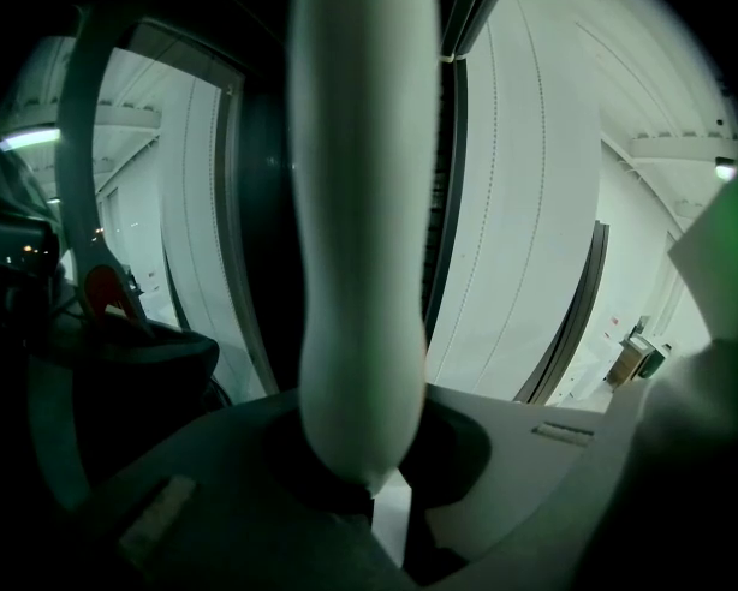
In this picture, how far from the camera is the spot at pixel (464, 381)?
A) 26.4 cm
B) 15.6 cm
A)
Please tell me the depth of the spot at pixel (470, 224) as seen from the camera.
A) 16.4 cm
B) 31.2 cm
A)
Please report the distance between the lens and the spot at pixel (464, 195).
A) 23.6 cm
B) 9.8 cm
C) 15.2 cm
C)
